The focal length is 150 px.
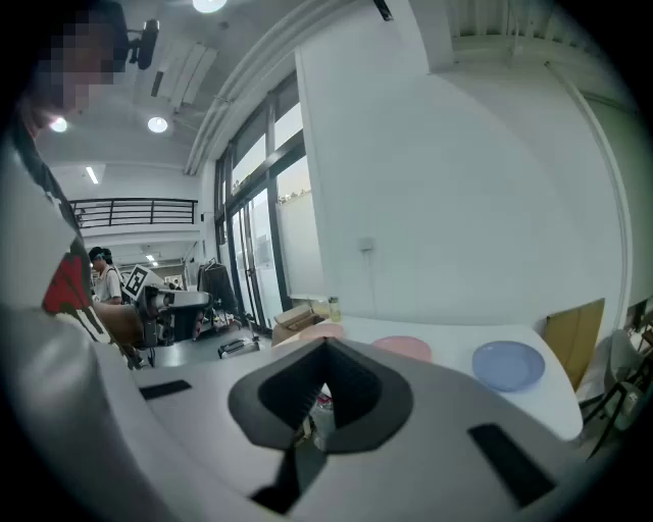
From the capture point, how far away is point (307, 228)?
1.702 meters

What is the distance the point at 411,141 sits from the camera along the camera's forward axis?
722mm

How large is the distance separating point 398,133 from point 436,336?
3.857 feet

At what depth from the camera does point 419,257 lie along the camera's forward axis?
0.793 meters

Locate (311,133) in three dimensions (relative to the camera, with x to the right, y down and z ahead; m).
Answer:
(-0.143, -1.138, 1.127)

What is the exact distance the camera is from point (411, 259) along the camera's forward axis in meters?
0.822

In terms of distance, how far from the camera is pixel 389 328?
30.28 inches

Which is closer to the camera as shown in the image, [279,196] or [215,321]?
[279,196]

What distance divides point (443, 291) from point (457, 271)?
13.2cm

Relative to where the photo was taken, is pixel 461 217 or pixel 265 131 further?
pixel 265 131

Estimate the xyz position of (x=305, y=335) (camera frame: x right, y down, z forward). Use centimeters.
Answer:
(-12.3, 41.6, 80.0)

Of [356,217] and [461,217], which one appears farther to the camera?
[356,217]

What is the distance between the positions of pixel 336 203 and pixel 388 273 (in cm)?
61.2

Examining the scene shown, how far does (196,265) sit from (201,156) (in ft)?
10.863

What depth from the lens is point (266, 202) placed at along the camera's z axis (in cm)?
207.6

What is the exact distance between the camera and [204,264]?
9.287ft

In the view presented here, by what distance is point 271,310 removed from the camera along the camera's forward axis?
7.579ft

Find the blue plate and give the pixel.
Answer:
[509,364]
